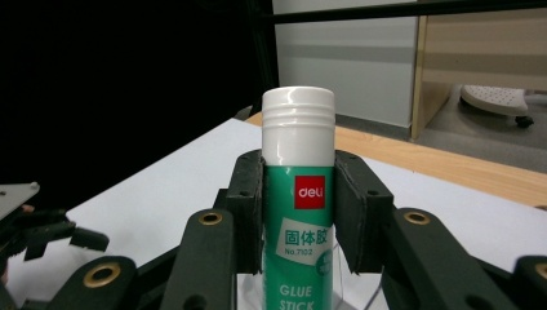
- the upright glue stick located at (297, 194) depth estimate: 3.5 in
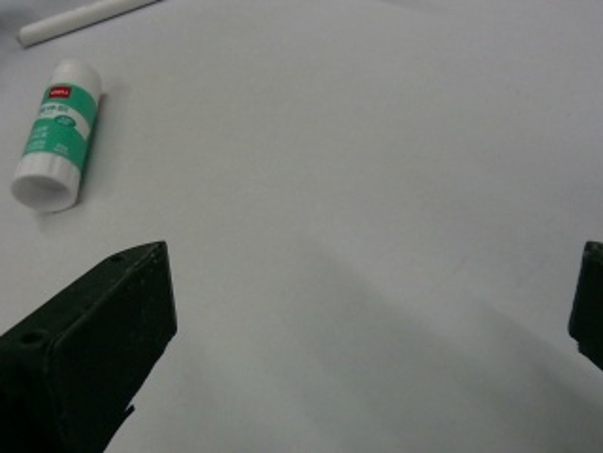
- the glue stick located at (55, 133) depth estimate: 8.1 in
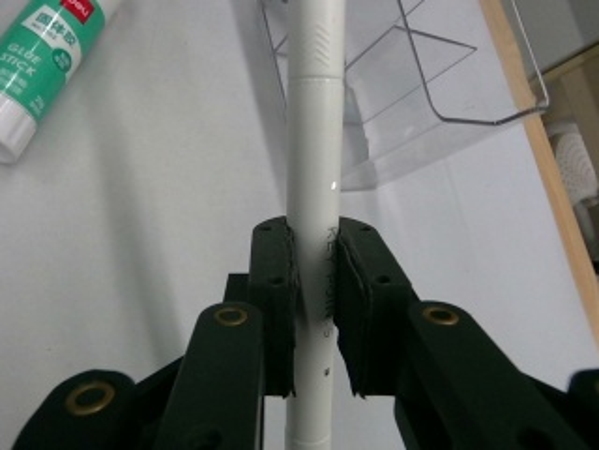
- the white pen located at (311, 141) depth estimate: 3.5 in
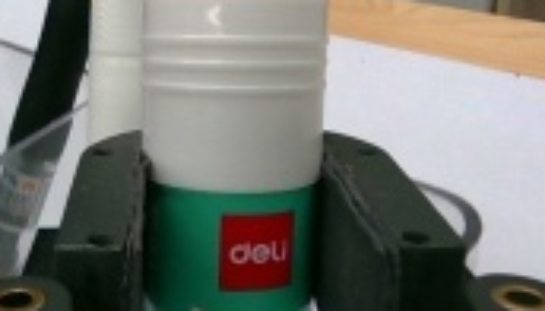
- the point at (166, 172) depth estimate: 3.6 in
